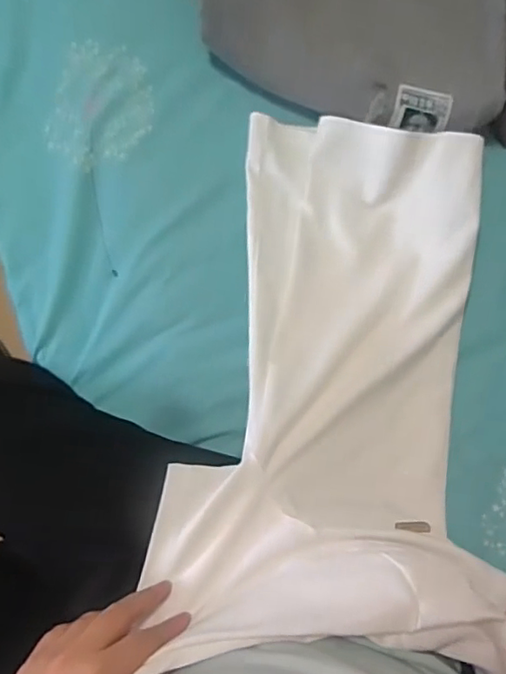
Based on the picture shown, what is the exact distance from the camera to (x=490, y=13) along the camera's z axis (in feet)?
2.41

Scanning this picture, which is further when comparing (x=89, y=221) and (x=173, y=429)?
(x=89, y=221)

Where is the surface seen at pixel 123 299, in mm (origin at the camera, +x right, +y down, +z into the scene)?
(-141, -28, 730)

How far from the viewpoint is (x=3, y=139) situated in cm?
78.5

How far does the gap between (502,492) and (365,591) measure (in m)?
0.32

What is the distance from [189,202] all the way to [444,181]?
30.0 centimetres

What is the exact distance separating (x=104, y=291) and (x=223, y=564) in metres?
0.38

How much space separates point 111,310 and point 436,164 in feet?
1.37

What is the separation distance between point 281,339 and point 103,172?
293 millimetres

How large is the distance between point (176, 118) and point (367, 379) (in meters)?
0.38

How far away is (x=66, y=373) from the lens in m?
0.73

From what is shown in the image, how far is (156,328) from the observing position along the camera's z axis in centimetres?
71.9

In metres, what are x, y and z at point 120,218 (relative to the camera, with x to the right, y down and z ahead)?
(-0.140, -0.118, 0.738)

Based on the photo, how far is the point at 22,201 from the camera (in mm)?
766

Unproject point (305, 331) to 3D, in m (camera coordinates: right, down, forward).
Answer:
(0.064, 0.004, 0.638)

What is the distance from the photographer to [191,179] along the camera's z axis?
738mm

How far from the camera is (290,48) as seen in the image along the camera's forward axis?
728 mm

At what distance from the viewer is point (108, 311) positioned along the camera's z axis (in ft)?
2.39

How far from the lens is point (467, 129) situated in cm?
72.5
